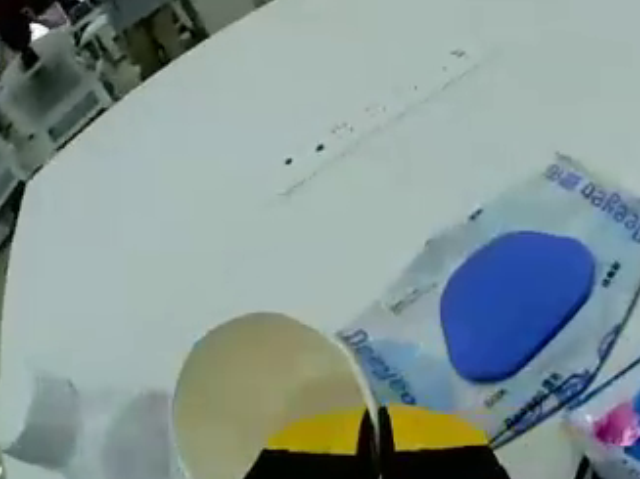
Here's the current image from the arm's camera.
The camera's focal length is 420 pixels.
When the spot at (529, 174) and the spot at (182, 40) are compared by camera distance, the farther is the spot at (182, 40).
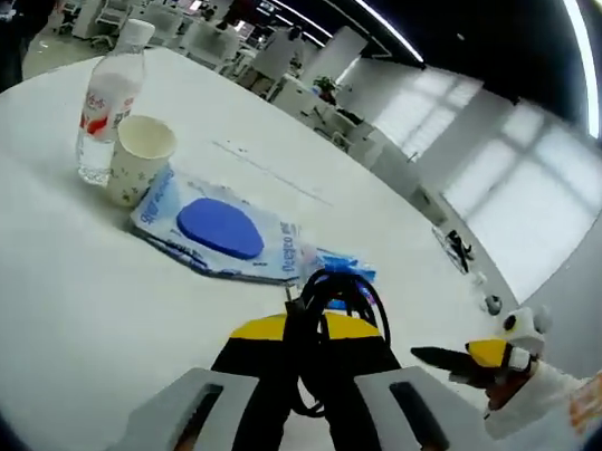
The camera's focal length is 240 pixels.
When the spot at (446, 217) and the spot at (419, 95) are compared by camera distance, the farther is the spot at (419, 95).
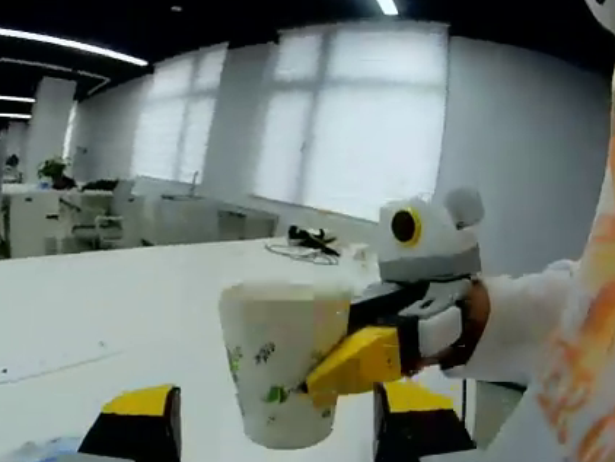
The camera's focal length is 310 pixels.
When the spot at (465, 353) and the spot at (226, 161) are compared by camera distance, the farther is the spot at (226, 161).
